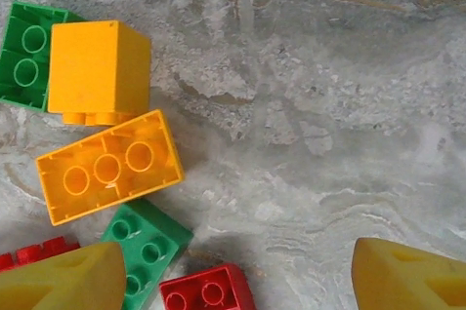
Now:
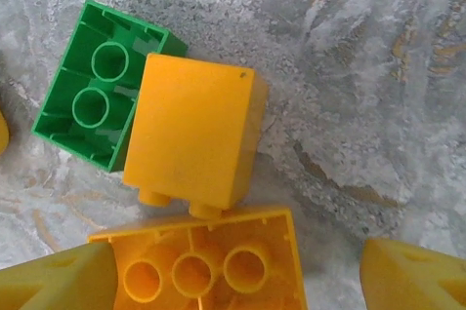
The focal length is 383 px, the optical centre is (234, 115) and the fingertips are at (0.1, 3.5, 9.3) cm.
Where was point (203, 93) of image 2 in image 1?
[89, 40]
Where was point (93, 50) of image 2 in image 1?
[22, 34]
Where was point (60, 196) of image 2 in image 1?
[22, 149]
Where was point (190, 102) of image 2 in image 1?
[82, 49]
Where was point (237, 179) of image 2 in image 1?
[121, 92]
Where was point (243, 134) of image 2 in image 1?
[119, 62]
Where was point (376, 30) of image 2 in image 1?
out of view
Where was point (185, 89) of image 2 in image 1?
[78, 41]
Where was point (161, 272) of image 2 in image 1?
[87, 171]
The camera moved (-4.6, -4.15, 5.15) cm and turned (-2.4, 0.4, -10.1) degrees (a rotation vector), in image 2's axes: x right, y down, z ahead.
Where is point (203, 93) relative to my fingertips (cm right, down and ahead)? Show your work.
In image 1: (89, 40)
Lens distortion: small
Without the rotation = (89, 40) rotated by (2.4, -0.4, 10.1) degrees = (101, -2)
Disparity in x = 101 - 203 = -102 px
Pixels from centre = 101 - 234 = -133 px
Depth = (focal length · move right - pixels from centre · move ahead) / disparity = (383 · (-4.6) - (-133) · 5.15) / (-102) = (-1761.8 - (-684.95)) / (-102) = -1076.85 / (-102) = 10.6 cm
Right of the camera = (x - centre x) · depth / focal length = (203 - 234) · 10.6 / 383 = -0.9 cm
Down from the camera = (y - centre y) · depth / focal length = (93 - 115) · 10.6 / 383 = -0.6 cm
Offset = (right, down, depth) - fingertips = (-0.9, -0.6, 10.6) - (0.1, 3.5, 9.3) = (-1.0, -4.1, 1.3) cm
Would closing now pinch that exact spot? no
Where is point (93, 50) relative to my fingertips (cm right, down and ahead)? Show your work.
In image 1: (22, 34)
Lens distortion: small
Without the rotation = (22, 34) rotated by (2.4, -0.4, 10.1) degrees = (35, -20)
Disparity in y = -20 - 50 = -70 px
Pixels from centre = -20 - 115 = -135 px
Depth = (focal length · move down - pixels from centre · move ahead) / disparity = (383 · (-4.15) - (-135) · 5.15) / (-70) = (-1589.45 - (-695.25)) / (-70) = -894.2 / (-70) = 12.8 cm
Right of the camera = (x - centre x) · depth / focal length = (93 - 234) · 12.8 / 383 = -4.7 cm
Down from the camera = (y - centre y) · depth / focal length = (50 - 115) · 12.8 / 383 = -2.2 cm
Offset = (right, down, depth) - fingertips = (-4.7, -2.2, 12.8) - (0.1, 3.5, 9.3) = (-4.8, -5.7, 3.5) cm
Would closing now pinch that exact spot? no
